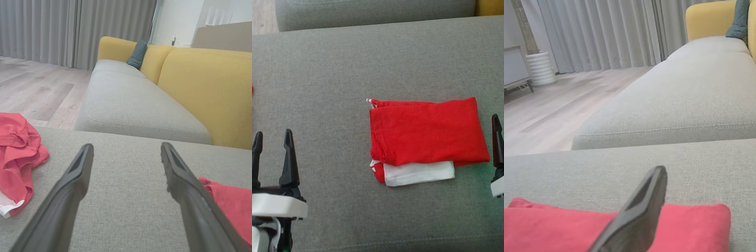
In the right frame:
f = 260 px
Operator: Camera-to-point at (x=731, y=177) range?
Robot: 0.294 m, roughly.
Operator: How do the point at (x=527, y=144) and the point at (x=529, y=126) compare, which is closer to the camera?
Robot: That's the point at (x=527, y=144).
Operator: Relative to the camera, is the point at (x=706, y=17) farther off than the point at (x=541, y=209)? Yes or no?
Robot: Yes
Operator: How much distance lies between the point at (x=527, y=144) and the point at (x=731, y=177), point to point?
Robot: Estimated: 1.637 m.
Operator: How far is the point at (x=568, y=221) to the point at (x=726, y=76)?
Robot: Around 0.798 m.
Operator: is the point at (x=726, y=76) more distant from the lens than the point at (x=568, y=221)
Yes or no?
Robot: Yes
